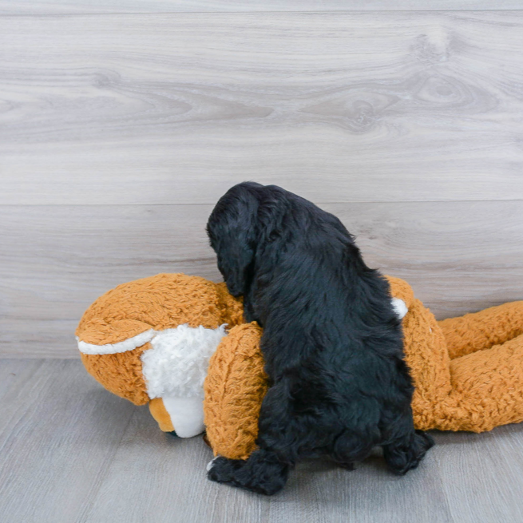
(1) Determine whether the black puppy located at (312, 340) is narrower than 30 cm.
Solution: yes
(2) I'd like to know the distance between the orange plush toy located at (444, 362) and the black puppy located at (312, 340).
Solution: 20.8 cm
